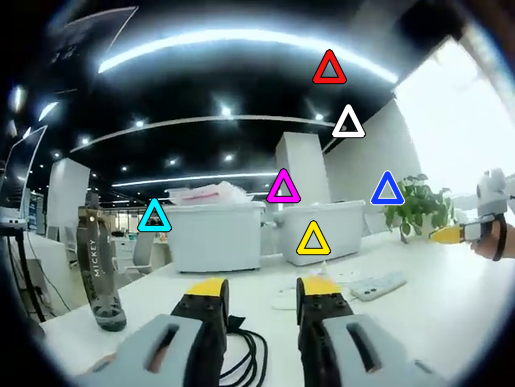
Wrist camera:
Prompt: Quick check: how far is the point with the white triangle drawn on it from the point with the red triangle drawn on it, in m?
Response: 1.49

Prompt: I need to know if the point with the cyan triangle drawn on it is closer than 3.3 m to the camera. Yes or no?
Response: No

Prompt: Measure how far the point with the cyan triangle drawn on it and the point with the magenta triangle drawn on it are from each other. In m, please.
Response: 4.66

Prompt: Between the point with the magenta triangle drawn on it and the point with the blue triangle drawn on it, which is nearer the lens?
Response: point with the blue triangle drawn on it

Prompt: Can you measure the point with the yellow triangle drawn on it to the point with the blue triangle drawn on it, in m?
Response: 2.61

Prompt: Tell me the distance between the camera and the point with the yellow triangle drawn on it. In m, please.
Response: 0.65

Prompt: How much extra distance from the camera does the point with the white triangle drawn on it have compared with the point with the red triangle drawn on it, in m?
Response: 1.20

